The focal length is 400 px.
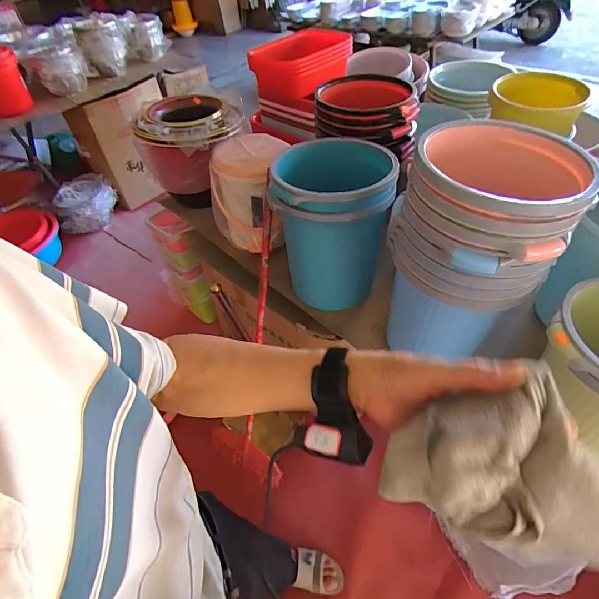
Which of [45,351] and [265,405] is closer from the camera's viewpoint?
[45,351]

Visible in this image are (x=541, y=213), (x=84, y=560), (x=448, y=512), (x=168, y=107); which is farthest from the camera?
(x=168, y=107)

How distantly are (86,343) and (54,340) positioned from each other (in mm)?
23

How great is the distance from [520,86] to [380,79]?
1.224ft

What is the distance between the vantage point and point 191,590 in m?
0.391

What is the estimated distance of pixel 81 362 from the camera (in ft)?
0.886

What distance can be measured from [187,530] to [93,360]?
0.737ft

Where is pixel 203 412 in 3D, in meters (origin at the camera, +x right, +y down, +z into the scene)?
(-0.101, 0.118, 0.415)

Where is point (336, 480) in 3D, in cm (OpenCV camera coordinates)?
(13.1, 64.4, 140.4)

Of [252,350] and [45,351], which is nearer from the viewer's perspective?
[45,351]

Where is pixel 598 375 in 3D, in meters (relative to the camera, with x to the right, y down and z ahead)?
(0.416, 0.106, 0.551)

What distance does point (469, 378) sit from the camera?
0.991 feet

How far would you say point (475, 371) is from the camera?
30.1 cm

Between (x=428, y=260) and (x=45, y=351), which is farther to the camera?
(x=428, y=260)

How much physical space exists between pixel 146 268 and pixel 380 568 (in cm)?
191.1

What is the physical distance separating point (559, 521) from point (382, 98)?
1.050m

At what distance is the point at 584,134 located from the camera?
48.60 inches

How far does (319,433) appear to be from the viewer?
1.199 ft

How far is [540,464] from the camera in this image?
0.902 feet

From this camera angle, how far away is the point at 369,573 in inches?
48.97

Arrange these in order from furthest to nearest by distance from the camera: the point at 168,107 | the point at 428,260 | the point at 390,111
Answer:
the point at 168,107 > the point at 390,111 > the point at 428,260

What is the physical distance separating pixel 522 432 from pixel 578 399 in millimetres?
434

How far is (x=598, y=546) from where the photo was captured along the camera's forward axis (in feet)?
0.983
